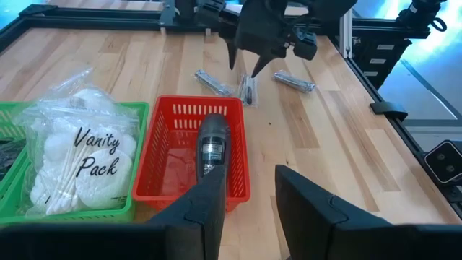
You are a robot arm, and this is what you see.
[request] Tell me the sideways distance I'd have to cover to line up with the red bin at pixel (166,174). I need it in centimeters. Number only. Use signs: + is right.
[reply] -9.6
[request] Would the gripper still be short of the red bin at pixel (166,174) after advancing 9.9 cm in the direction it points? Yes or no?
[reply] Yes.
